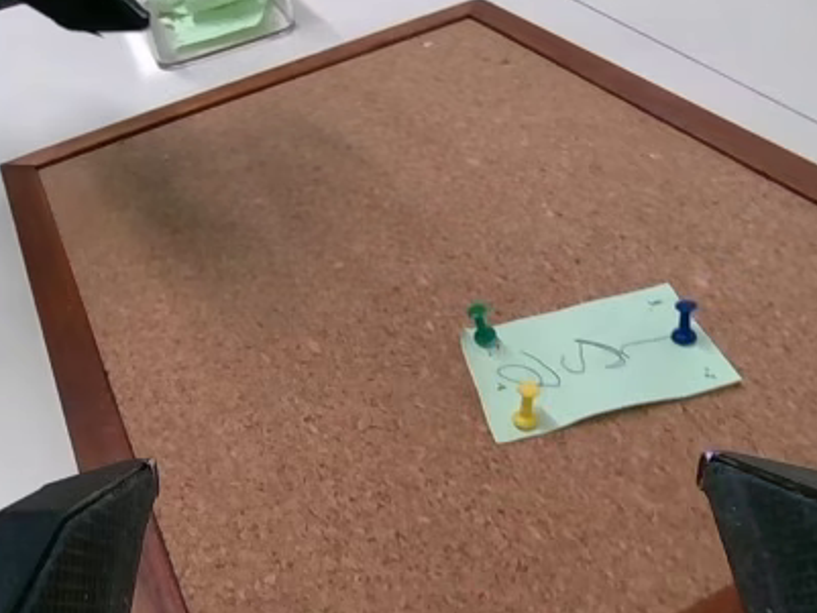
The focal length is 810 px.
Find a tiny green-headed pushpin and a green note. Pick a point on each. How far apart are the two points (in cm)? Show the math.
Tiny green-headed pushpin: at (485, 337), depth ≈ 26.0 cm
Green note: at (602, 357), depth ≈ 25.0 cm
Difference in the image plane ≈ 3.5 cm
Depth difference = 26.0 − 25.0 = 1.0 cm
Straight-line distance = √(difference in the image plane² + depth difference²) = √(3.5² + 1.0²) = 3.6 cm
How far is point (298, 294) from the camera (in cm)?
29.8
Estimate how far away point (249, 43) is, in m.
0.511
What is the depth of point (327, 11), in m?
0.530
